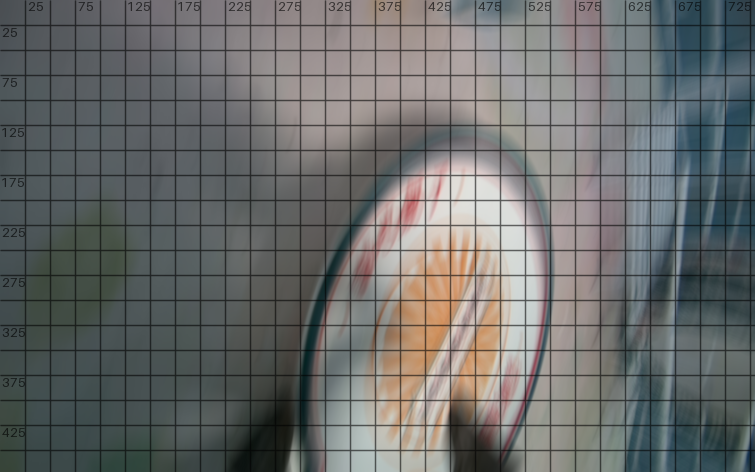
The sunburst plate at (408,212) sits 2.8 inches from the gripper's fingertips.
